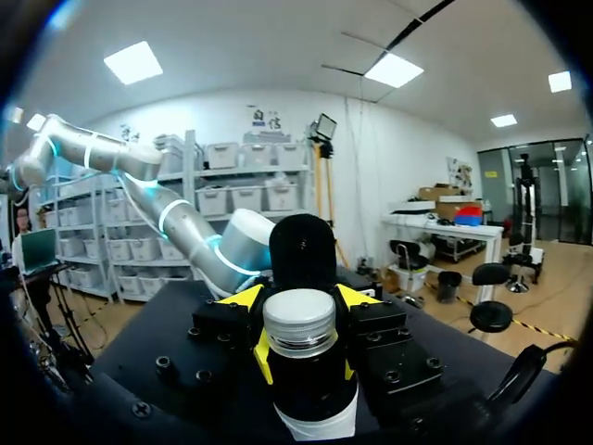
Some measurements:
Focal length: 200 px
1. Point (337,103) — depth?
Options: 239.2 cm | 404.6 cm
239.2 cm
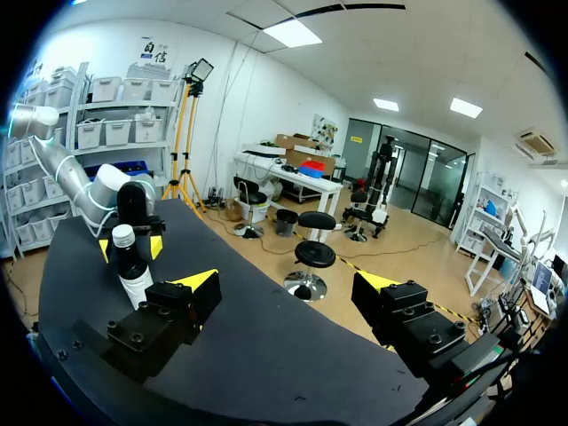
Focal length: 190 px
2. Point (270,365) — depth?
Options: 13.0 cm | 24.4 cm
24.4 cm
